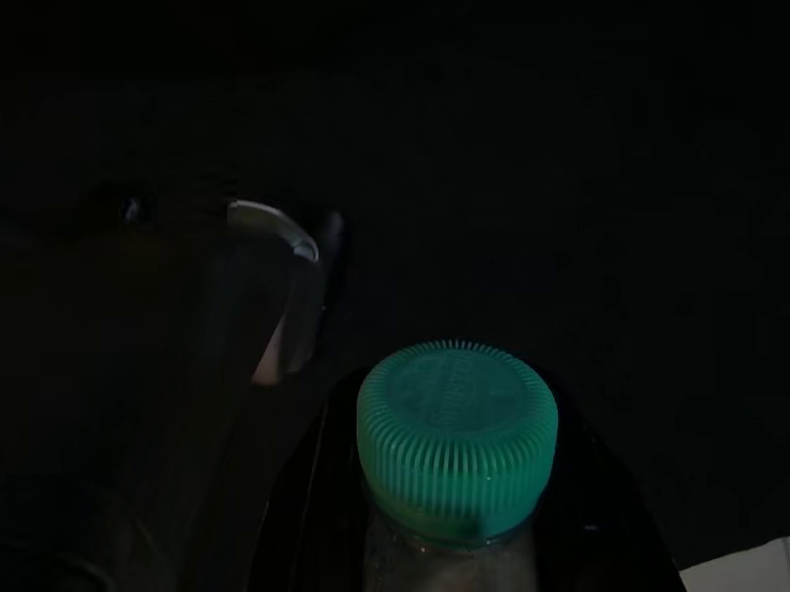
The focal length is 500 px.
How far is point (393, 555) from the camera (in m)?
0.065
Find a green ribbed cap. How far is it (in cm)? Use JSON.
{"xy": [457, 418], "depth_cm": 6.5}
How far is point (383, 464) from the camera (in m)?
0.064
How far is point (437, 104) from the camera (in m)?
0.542
